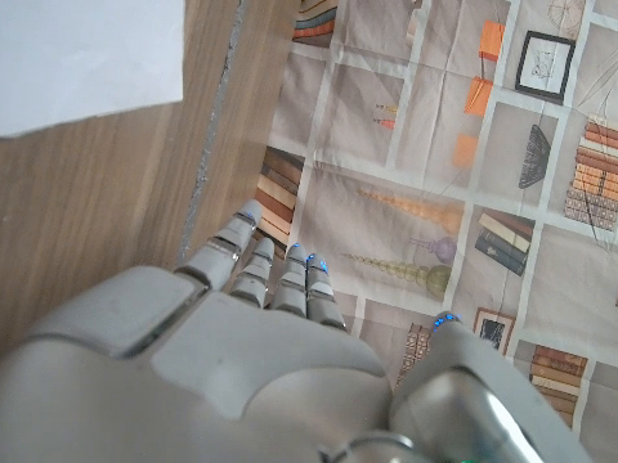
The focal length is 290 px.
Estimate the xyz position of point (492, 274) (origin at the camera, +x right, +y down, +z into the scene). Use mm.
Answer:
(348, 76, 536)

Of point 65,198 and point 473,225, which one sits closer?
point 65,198

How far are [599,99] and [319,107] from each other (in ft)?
1.73

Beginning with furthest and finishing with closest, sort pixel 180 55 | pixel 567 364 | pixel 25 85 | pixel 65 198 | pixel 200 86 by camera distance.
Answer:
pixel 567 364
pixel 200 86
pixel 180 55
pixel 65 198
pixel 25 85

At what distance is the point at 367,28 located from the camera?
0.54 metres

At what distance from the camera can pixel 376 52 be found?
544 millimetres

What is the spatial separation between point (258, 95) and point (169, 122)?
0.763 feet

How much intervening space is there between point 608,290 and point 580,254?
0.09 m

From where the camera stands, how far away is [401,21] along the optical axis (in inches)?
21.27

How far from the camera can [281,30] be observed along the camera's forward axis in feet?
1.51

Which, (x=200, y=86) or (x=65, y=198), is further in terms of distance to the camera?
(x=200, y=86)

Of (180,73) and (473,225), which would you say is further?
(473,225)

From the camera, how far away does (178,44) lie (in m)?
0.19

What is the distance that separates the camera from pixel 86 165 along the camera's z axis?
0.463 ft

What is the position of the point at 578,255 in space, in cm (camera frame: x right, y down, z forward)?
(51.6, 4.3, 53.7)

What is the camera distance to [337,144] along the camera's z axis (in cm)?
54.4

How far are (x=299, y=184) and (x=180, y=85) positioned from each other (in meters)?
0.34

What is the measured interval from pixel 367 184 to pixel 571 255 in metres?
0.41

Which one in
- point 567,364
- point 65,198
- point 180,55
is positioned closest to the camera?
point 65,198

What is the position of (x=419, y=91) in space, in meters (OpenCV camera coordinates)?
(0.206, -0.240, 0.542)

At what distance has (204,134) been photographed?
10.34 inches

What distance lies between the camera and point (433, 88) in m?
0.54

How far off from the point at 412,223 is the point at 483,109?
0.24 meters
